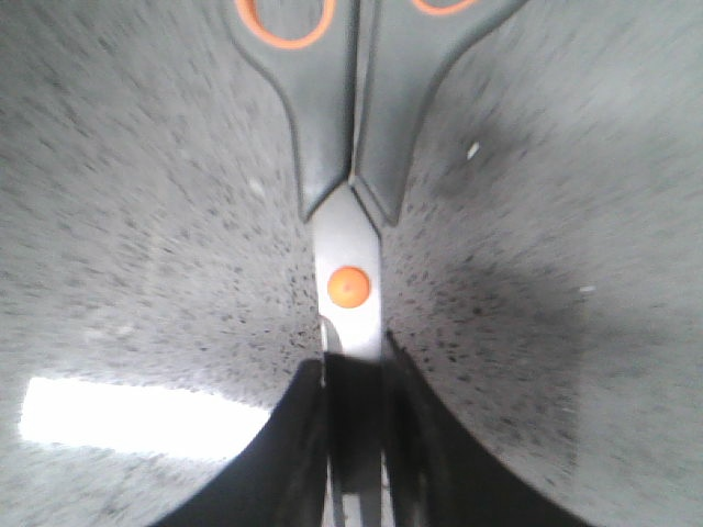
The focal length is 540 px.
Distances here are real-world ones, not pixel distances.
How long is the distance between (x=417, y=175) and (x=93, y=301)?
0.458ft

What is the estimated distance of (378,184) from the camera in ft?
0.309

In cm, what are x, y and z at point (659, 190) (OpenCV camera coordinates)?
(13.0, -2.5, 22.8)

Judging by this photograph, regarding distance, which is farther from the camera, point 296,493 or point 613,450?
point 613,450

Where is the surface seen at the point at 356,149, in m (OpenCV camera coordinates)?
(0.001, -0.018, 0.098)

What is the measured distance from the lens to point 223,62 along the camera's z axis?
0.742 feet

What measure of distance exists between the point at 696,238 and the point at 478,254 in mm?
91

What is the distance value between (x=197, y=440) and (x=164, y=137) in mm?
122

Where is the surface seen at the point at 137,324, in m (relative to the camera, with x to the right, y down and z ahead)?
(-0.083, 0.029, 0.215)

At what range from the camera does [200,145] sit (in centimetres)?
22.3

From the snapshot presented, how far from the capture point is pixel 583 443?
216 millimetres

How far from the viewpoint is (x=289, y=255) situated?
0.220m

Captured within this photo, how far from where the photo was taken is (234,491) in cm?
6.9

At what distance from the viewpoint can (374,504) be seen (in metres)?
0.104

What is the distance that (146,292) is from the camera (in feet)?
0.711

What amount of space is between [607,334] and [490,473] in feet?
0.567

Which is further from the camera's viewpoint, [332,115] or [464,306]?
[464,306]

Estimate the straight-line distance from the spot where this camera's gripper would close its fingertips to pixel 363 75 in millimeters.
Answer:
93

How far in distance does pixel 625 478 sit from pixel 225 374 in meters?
0.163

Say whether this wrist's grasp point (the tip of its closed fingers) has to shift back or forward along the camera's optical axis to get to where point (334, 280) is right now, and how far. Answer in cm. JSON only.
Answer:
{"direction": "back", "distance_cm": 1.9}

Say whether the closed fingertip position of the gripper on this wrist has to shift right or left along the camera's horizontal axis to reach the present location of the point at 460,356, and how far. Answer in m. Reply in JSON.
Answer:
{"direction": "right", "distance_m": 0.042}

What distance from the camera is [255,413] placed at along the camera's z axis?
0.701 ft

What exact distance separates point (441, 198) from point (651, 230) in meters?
0.088

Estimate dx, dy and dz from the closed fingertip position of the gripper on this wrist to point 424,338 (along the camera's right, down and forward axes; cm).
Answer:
(2.8, 0.4, 10.2)
